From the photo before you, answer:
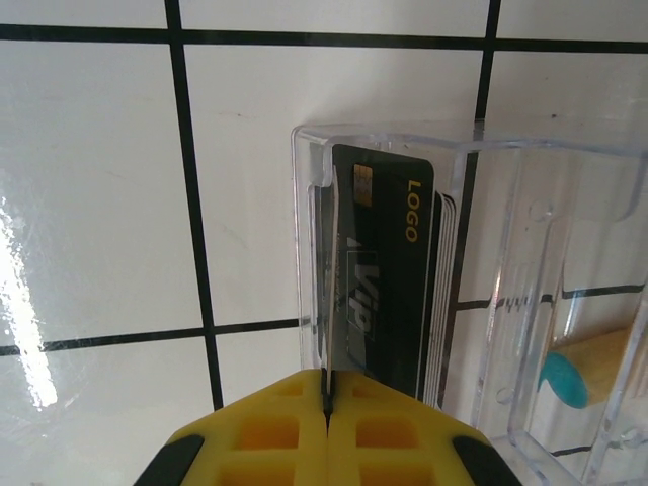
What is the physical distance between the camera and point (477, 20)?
0.130 m

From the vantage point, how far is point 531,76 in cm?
14.0

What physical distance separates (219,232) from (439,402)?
12.8 cm

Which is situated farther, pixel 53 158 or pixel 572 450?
pixel 572 450

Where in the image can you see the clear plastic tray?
(304,203)

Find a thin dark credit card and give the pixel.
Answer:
(326, 334)

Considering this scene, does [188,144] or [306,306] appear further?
[306,306]

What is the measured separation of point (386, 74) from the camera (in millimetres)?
130

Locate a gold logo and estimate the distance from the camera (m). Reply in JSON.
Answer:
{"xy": [412, 213], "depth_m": 0.105}

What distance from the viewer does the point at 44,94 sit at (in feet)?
0.377

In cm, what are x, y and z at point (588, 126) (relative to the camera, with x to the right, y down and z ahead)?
(10.1, -4.5, 15.1)

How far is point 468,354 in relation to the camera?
179 millimetres

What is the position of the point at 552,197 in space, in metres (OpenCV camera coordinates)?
(0.092, -0.019, 0.159)

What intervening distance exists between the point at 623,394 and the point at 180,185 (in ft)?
0.792

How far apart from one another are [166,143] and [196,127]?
1.1 cm

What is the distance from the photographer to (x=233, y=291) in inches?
5.81

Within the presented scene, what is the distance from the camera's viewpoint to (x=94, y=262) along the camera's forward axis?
135 mm

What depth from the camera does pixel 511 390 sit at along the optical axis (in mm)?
193

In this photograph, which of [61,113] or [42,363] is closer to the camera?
[61,113]

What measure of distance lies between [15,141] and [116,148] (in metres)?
0.028
